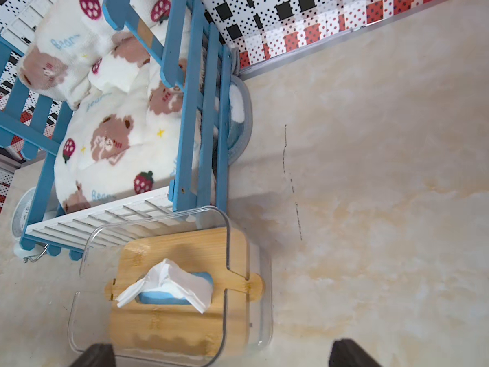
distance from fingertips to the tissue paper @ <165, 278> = 16.6 centimetres.
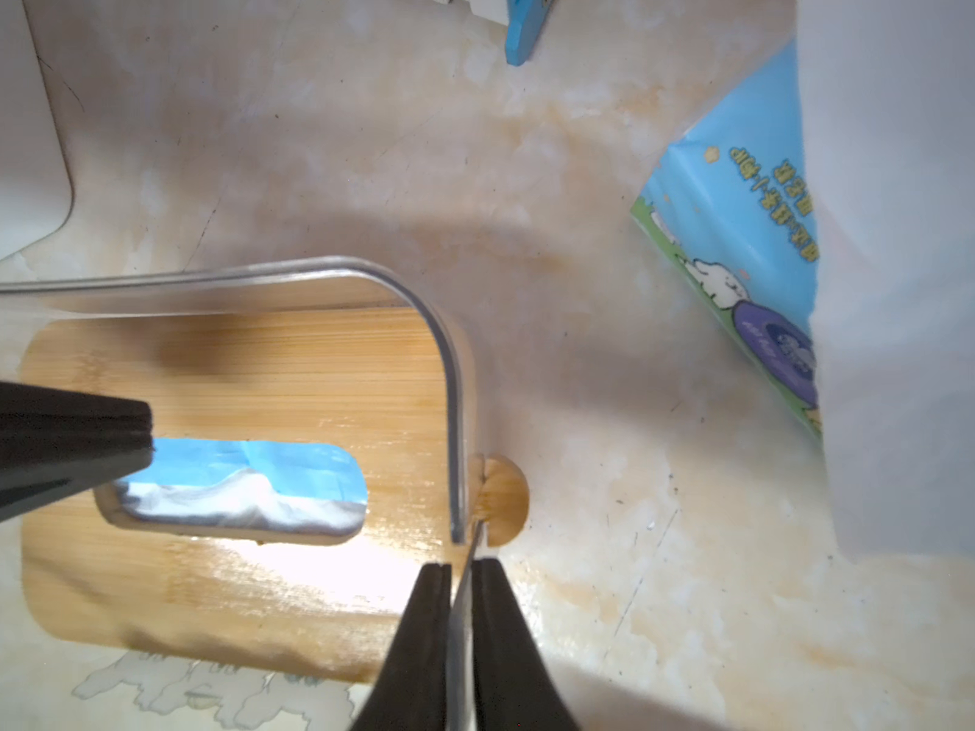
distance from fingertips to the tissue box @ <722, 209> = 12.1 centimetres.
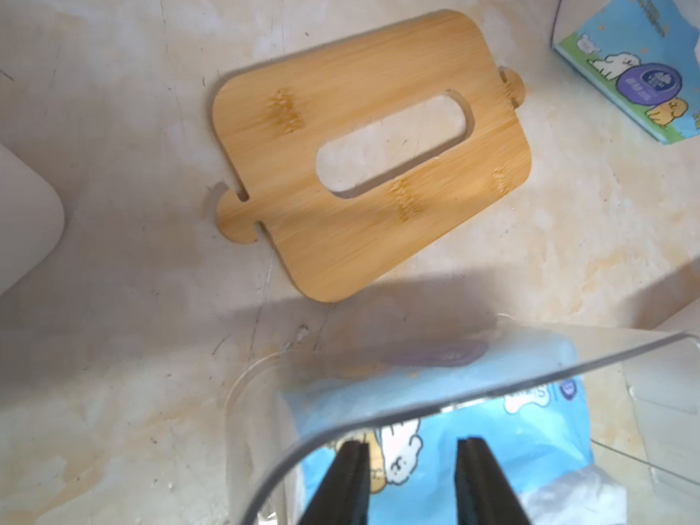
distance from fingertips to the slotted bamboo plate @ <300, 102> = 15.9 centimetres.
